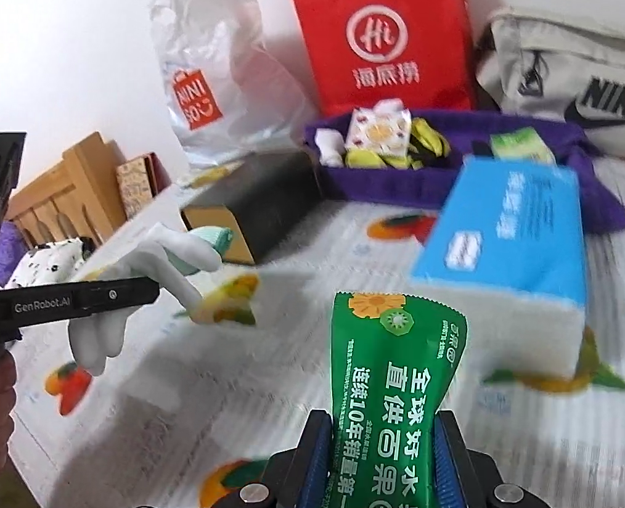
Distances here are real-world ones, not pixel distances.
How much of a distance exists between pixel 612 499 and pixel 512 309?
0.335 ft

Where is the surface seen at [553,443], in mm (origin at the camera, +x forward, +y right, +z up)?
(132, 109, -84)

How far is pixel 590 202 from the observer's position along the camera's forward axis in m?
0.243

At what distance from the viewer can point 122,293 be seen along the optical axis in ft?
0.711

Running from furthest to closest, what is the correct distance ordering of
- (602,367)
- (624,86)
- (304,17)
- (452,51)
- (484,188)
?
(304,17), (452,51), (624,86), (484,188), (602,367)

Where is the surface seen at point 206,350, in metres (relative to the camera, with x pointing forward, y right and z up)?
(0.259, -0.077, -0.066)

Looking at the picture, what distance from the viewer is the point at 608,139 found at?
0.342m

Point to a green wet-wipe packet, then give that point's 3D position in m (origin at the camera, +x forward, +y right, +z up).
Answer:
(392,460), at (0.100, 0.023, -0.062)

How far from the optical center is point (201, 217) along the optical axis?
1.089 feet

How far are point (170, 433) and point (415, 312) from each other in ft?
0.561

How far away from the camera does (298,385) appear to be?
210 mm

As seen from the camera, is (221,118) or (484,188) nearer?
(484,188)

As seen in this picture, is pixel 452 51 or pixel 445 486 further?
pixel 452 51

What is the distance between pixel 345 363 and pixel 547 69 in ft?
1.471

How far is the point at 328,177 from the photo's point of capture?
1.254 feet

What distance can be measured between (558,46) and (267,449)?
50.6 cm

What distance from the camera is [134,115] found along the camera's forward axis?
35.01 inches

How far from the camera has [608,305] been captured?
0.185 m
